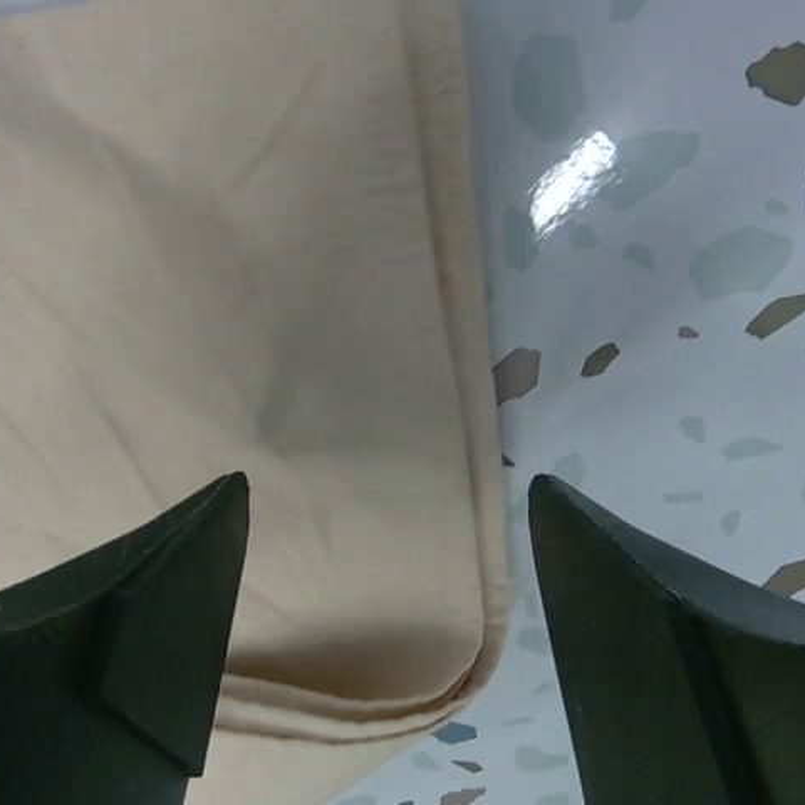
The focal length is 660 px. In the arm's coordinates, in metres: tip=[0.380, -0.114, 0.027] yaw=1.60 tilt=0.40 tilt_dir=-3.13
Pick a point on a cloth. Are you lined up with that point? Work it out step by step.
Cloth: at (163, 238)
Where the gripper would land: (388, 448)
Offset right in the picture ≈ -0.047 m
Offset up in the picture ≈ 0.053 m
Picture right, in the arm's axes = (cos(yaw), sin(yaw)) = (cos(1.60), sin(1.60)) = (-0.029, 1.000)
Picture up, in the arm's axes = (-sin(yaw), cos(yaw)) = (-1.000, -0.029)
Move = offset right * picture right + offset up * picture up = -0.047 * (-0.029, 1.000) + 0.053 * (-1.000, -0.029) = (-0.052, -0.049) m
Goal = tip + move = (0.380, -0.114) + (-0.052, -0.049) = (0.328, -0.163) m
Distance to move = sqrt((-0.052)^2 + (-0.049)^2) = 0.071 m
Lined up (within 0.02 m)? 0.071 >= 0.02, so no
